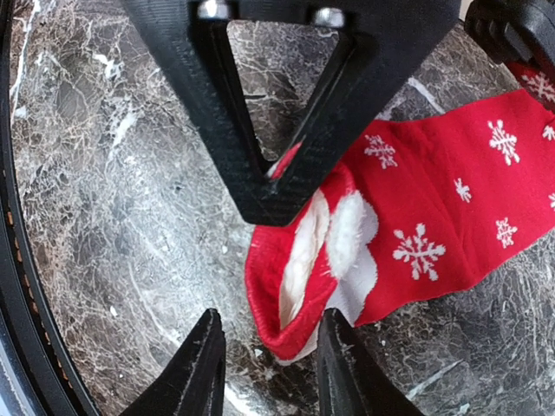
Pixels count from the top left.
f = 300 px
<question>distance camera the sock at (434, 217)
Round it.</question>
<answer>11 cm</answer>
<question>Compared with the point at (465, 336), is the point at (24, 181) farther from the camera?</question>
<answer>Yes</answer>
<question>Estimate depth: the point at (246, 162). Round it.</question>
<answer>8 cm</answer>
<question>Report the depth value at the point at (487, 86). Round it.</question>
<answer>13 cm</answer>
